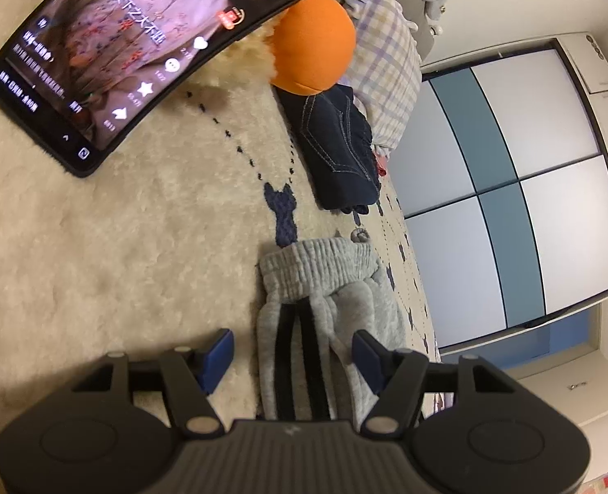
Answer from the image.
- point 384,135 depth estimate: 827mm
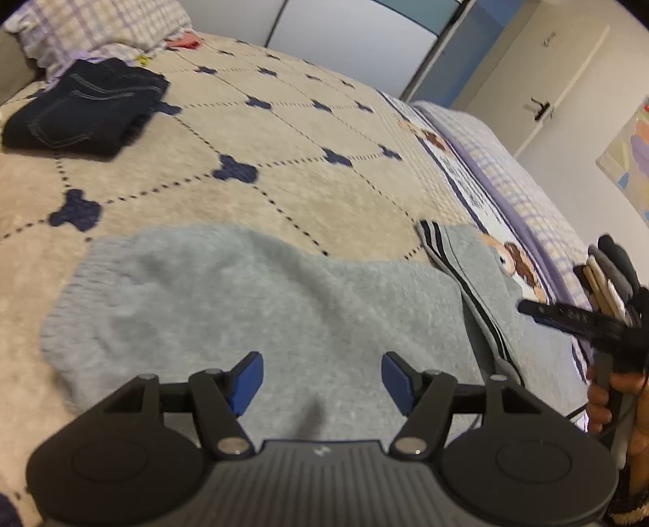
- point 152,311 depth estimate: 165mm
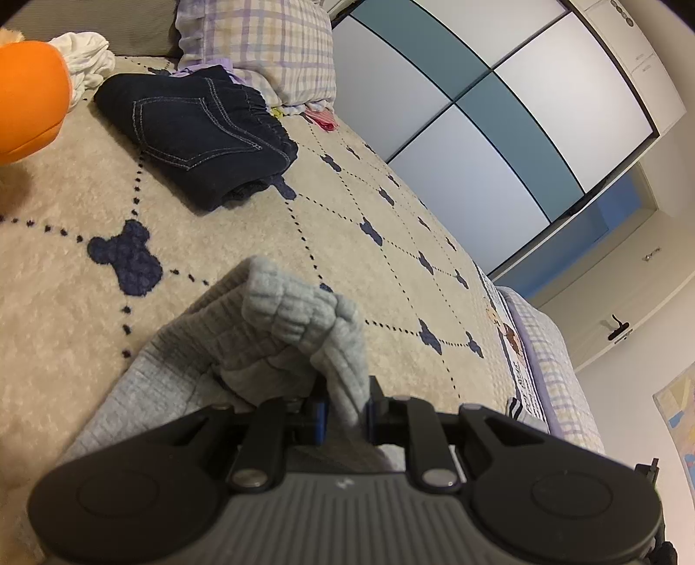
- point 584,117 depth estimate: 1175mm
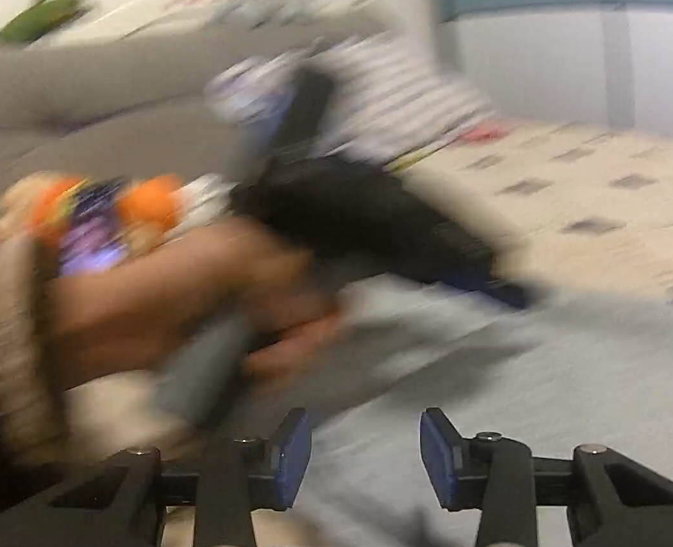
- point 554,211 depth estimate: 626mm
